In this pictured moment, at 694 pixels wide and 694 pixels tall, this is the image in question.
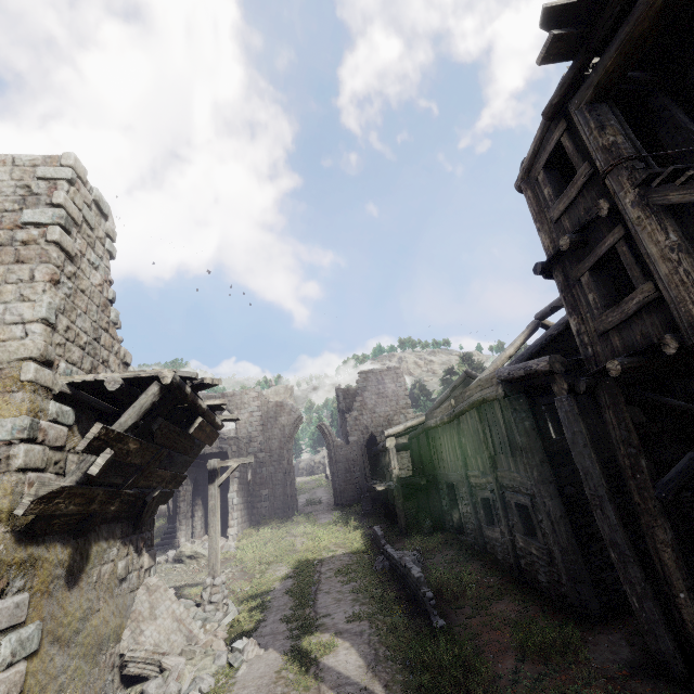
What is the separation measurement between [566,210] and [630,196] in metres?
1.82

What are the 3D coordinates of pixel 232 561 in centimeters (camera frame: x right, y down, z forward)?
(-574, 1075, 1742)

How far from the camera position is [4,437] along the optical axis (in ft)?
17.3

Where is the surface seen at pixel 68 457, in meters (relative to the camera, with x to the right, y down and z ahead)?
(-5.18, 2.05, 6.46)

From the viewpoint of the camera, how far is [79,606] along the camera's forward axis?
6352mm

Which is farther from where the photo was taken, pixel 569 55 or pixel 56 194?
pixel 56 194

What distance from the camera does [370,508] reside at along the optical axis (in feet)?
76.0

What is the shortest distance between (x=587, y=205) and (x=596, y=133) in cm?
129

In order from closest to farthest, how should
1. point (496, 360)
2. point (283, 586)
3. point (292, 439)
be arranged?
point (283, 586) < point (496, 360) < point (292, 439)

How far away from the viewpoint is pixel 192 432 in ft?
28.3

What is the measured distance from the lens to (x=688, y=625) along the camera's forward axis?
5.71 m

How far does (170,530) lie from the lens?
89.3 ft

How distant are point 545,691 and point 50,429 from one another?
944cm

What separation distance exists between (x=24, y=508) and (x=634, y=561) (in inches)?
390

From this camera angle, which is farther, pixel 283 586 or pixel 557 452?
pixel 283 586

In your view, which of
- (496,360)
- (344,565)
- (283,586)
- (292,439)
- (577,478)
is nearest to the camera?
(577,478)

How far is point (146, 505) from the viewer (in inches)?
330

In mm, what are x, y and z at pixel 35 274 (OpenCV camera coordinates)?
(-5724, -1324, 6371)

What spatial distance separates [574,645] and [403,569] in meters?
5.30

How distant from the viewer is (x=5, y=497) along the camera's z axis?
500cm

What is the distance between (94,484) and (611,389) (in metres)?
9.89

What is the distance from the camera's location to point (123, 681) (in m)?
7.61

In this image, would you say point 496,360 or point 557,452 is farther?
point 496,360
